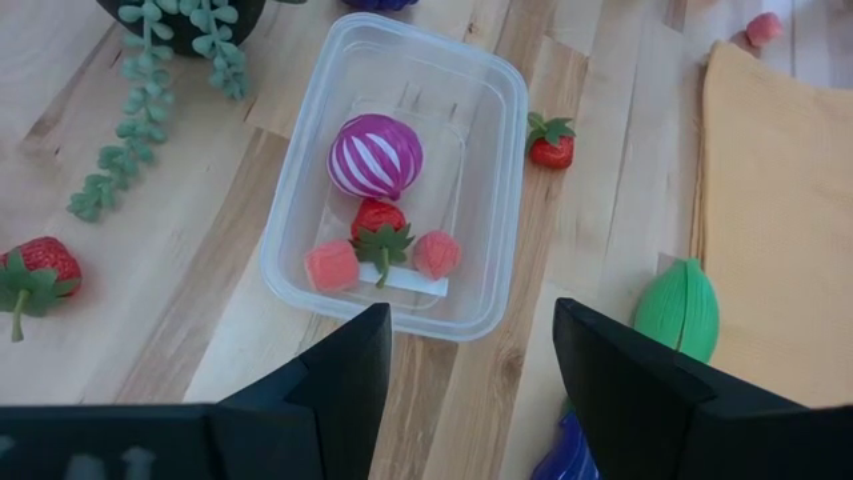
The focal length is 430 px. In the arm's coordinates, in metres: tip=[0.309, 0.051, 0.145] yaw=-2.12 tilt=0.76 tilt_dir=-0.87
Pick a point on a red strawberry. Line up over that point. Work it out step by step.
Red strawberry: at (377, 214)
Going straight down, the gripper lands at: (376, 368)
Error right in the image ≈ -0.008 m
Error up in the image ≈ 0.078 m
Image right, in the arm's axes = (cos(yaw), sin(yaw)) = (cos(-2.12), sin(-2.12)) = (-0.522, -0.853)
Image up, in the arm's axes = (-sin(yaw), cos(yaw)) = (0.853, -0.522)
Move = error right × image right + error up × image up = -0.008 × (-0.522, -0.853) + 0.078 × (0.853, -0.522) = (0.071, -0.034) m
Goal = tip + move = (0.309, 0.051) + (0.071, -0.034) = (0.380, 0.017) m
Distance to move = √(0.071² + (-0.034)²) = 0.079 m
Lined up before moving (within 0.02 m)? 0.079 ≥ 0.02, so no
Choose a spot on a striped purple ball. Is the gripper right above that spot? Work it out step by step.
Striped purple ball: at (375, 162)
Going straight down, the gripper lands at: (376, 368)
Error right in the image ≈ -0.013 m
Error up in the image ≈ 0.098 m
Image right, in the arm's axes = (cos(yaw), sin(yaw)) = (cos(-2.12), sin(-2.12)) = (-0.522, -0.853)
Image up, in the arm's axes = (-sin(yaw), cos(yaw)) = (0.853, -0.522)
Move = error right × image right + error up × image up = -0.013 × (-0.522, -0.853) + 0.098 × (0.853, -0.522) = (0.090, -0.040) m
Goal = tip + move = (0.309, 0.051) + (0.090, -0.040) = (0.399, 0.011) m
Distance to move = √(0.090² + (-0.040)²) = 0.098 m
Lined up (within 0.02 m)? 0.098 ≥ 0.02, so no
